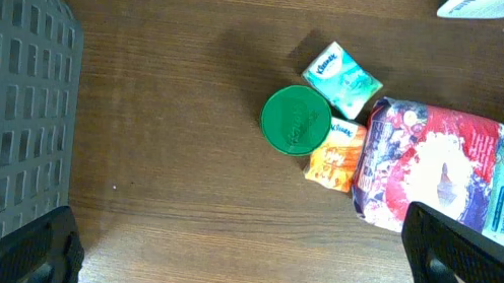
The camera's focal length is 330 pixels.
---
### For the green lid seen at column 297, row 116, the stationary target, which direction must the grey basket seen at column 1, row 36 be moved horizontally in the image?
Right.

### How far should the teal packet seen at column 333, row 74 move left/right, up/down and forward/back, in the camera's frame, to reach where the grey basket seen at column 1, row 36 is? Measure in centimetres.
28.4 centimetres to the left, then 1.9 centimetres up, then 11.0 centimetres back.

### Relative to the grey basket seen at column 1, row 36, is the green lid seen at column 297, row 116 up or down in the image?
Down.

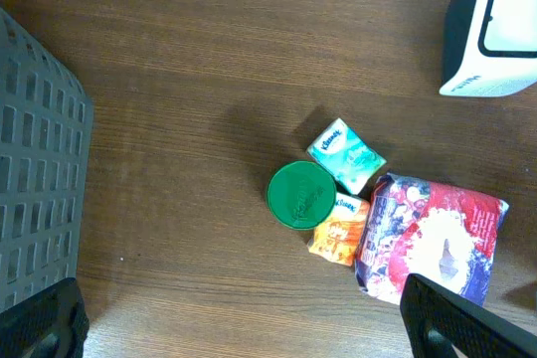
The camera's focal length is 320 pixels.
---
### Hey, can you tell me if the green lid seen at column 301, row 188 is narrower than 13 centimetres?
Yes.

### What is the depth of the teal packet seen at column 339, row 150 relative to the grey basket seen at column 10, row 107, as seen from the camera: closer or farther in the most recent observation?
Farther.

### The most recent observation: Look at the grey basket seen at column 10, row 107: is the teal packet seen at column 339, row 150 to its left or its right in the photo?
Right.

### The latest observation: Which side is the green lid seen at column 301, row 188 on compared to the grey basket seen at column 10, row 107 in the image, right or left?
Right.

